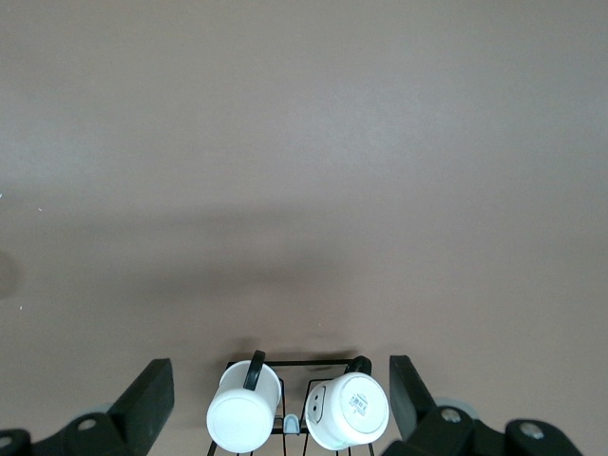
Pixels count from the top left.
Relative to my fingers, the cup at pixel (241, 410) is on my left.
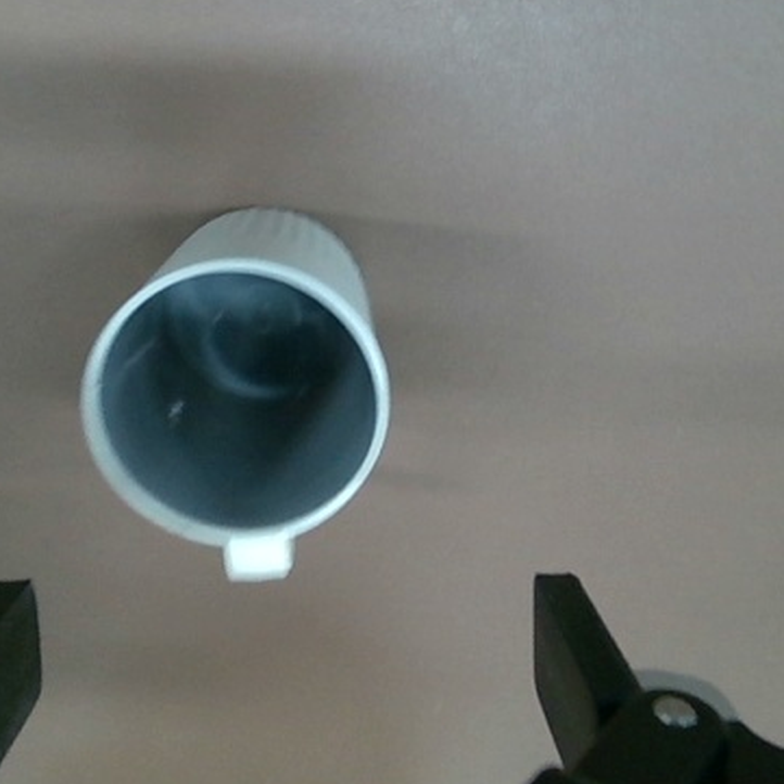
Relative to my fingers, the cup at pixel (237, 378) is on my left.
